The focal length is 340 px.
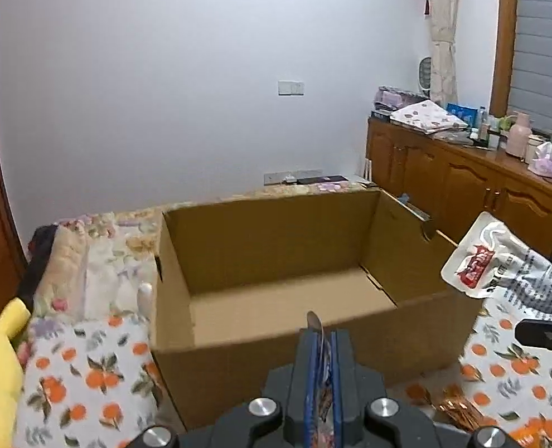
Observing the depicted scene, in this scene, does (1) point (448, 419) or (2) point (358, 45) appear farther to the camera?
(2) point (358, 45)

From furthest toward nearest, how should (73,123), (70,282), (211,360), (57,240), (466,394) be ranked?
(73,123) > (57,240) > (70,282) > (466,394) > (211,360)

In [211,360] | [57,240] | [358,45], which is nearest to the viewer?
[211,360]

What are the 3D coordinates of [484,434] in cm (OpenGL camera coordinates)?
(4.5, -4.7, -5.5)

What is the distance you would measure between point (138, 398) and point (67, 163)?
197.3cm

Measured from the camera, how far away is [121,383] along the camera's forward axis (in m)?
0.312

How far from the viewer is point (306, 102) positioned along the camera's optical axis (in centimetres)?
214.3

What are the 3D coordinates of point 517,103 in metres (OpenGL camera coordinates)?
(1.370, 0.747, -1.550)

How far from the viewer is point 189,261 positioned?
0.435 meters

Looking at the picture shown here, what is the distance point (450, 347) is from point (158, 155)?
1.993 metres

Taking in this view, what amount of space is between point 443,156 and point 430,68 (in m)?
0.873

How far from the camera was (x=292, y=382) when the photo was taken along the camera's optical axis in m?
0.088

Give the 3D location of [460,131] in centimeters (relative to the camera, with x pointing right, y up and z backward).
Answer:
(103.0, 55.2, -170.9)

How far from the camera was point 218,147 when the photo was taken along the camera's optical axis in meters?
2.098

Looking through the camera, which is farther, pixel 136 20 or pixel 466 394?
pixel 136 20

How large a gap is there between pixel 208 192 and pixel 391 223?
1.864 metres

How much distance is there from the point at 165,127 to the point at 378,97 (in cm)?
141.4

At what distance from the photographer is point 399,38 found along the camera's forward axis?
209.3 centimetres

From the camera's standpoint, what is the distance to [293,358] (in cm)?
23.1

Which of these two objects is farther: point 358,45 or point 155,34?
point 358,45

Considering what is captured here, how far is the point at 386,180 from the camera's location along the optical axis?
7.359ft

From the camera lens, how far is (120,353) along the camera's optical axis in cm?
35.2

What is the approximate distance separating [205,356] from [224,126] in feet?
6.524
